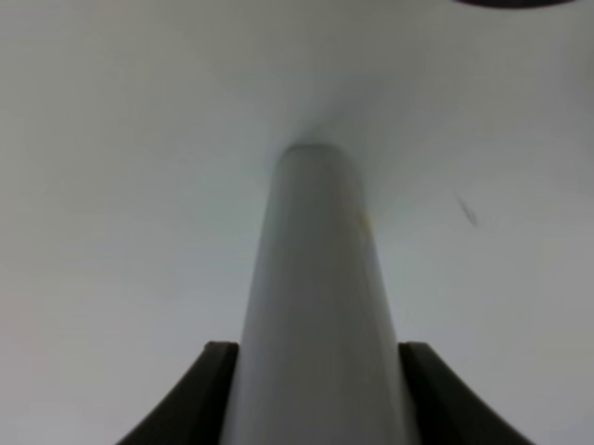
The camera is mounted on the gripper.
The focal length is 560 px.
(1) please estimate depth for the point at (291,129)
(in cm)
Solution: approximately 20 cm
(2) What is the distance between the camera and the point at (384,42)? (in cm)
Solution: approximately 19 cm
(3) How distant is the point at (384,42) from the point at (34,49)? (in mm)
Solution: approximately 122 mm
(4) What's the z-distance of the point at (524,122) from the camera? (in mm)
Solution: approximately 193 mm
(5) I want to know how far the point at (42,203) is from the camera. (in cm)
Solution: approximately 23 cm
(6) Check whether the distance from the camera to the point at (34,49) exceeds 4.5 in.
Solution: yes
